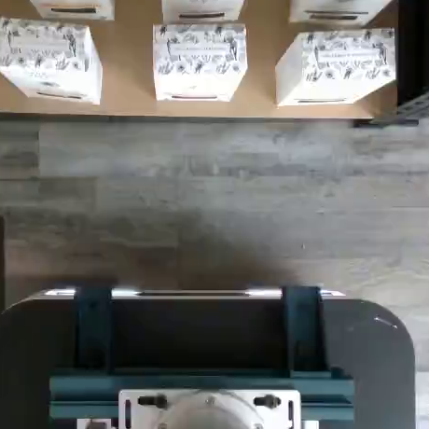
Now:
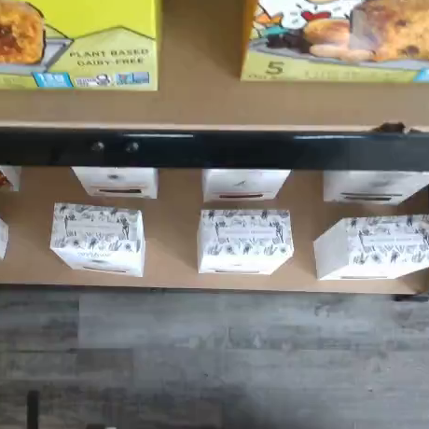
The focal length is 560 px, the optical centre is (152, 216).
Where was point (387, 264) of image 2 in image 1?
[340, 81]
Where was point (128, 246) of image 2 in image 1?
[76, 65]
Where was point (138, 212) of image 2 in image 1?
[86, 27]
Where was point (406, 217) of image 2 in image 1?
[364, 31]
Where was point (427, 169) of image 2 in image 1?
out of view
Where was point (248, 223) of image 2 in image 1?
[201, 39]
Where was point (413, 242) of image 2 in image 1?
[369, 57]
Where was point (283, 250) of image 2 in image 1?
[235, 68]
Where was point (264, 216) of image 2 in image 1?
[218, 32]
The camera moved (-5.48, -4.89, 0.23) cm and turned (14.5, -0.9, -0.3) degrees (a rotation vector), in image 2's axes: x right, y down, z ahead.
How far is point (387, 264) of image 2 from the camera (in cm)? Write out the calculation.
In image 1: (340, 81)
Lens distortion: small
Corrected for the turn = (340, 81) rotated by (-14.5, 0.9, 0.3) degrees = (345, 226)
Parallax in x = 345 - 387 = -42 px
Pixels from centre = 345 - 152 = 193 px
Depth = (focal length * move right - pixels from centre * move ahead) / parallax = (560 * (-5.48) - 193 * 0.23) / (-42) = (-3068.8 - 44.39) / (-42) = -3113.19 / (-42) = 74.1 cm
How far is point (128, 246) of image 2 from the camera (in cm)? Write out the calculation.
In image 1: (76, 65)
Lens distortion: small
Corrected for the turn = (76, 65) rotated by (-14.5, 0.9, 0.3) degrees = (88, 210)
Parallax in x = 88 - 128 = -40 px
Pixels from centre = 88 - 152 = -64 px
Depth = (focal length * move right - pixels from centre * move ahead) / parallax = (560 * (-5.48) - (-64) * 0.23) / (-40) = (-3068.8 - (-14.72)) / (-40) = -3054.08 / (-40) = 76.4 cm
